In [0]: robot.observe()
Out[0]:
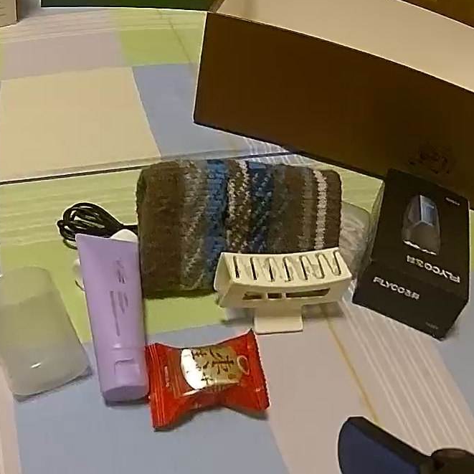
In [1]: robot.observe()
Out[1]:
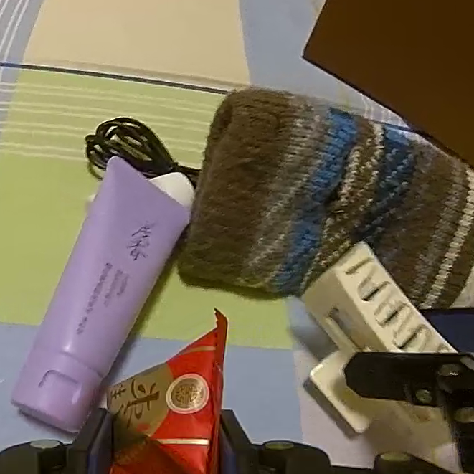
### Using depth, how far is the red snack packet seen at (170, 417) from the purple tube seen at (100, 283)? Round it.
3 in.

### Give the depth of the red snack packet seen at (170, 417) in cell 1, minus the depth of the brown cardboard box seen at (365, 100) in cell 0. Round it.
-11 in.

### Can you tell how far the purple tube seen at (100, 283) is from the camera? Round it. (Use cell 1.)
8 in.

